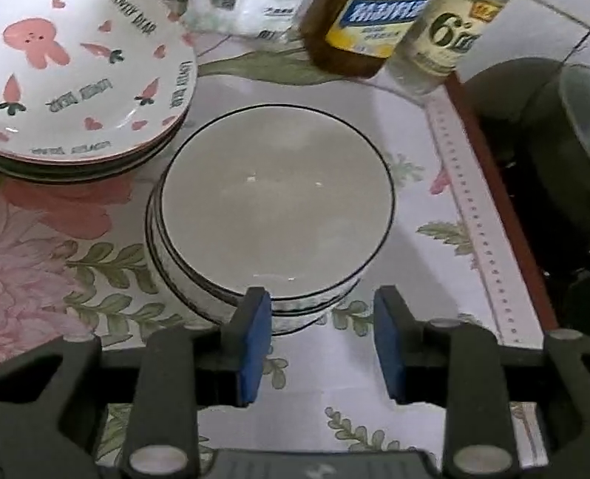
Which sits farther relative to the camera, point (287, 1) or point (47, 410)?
point (287, 1)

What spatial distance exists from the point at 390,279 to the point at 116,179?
20.2 cm

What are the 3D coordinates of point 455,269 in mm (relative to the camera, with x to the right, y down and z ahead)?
(129, 26, 437)

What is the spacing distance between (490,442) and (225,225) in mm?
214

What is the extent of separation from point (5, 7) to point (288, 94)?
24.4 cm

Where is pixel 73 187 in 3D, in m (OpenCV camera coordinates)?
(-0.138, -0.030, 0.327)

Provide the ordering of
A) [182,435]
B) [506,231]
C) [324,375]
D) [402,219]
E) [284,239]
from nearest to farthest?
[182,435] → [284,239] → [324,375] → [402,219] → [506,231]

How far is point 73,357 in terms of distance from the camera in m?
0.09

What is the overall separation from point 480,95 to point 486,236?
0.845ft

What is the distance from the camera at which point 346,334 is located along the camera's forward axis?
0.36 m

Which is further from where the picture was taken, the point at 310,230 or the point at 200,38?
the point at 200,38

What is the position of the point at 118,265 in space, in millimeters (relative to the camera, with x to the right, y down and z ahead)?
(-103, 16, 314)

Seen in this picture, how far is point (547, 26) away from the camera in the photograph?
0.57 metres

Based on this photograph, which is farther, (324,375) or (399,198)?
(399,198)

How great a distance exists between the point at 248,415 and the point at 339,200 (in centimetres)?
12.9

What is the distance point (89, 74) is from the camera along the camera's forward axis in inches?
13.84

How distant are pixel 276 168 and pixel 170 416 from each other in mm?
220

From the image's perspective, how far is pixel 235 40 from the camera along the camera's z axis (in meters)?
0.47

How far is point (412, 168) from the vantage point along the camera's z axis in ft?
1.58

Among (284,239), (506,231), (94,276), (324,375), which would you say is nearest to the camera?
(284,239)

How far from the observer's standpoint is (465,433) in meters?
0.07

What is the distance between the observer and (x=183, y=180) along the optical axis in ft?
0.89

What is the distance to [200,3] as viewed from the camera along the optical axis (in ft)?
1.40
